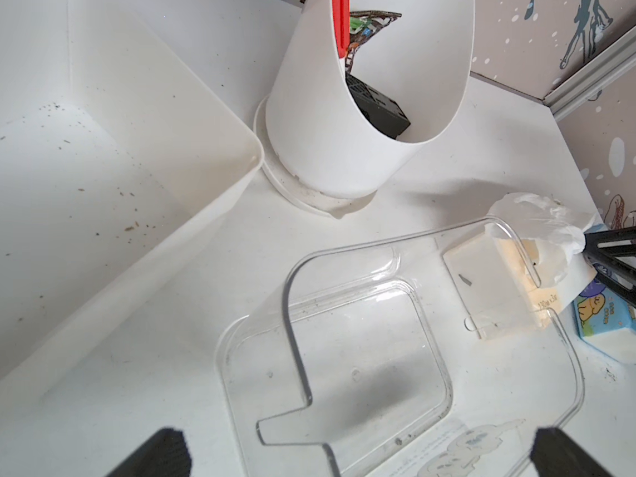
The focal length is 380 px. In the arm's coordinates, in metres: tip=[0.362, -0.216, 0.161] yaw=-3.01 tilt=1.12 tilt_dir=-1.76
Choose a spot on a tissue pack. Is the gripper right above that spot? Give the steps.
Tissue pack: at (619, 330)
Where the gripper would land: (212, 464)
Error right in the picture ≈ 0.398 m
Error up in the picture ≈ 0.123 m
Picture right, in the arm's axes = (cos(yaw), sin(yaw)) = (cos(-3.01), sin(-3.01)) = (-0.991, -0.131)
Picture up, in the arm's axes = (-sin(yaw), cos(yaw)) = (0.131, -0.991)
Move = error right × picture right + error up × picture up = 0.398 × (-0.991, -0.131) + 0.123 × (0.131, -0.991) = (-0.378, -0.174) m
New position = tip + move = (0.362, -0.216) + (-0.378, -0.174) = (-0.016, -0.390) m
Distance to move = √((-0.378)² + (-0.174)²) = 0.416 m
Lined up (within 0.02 m)? 0.416 ≥ 0.02, so no
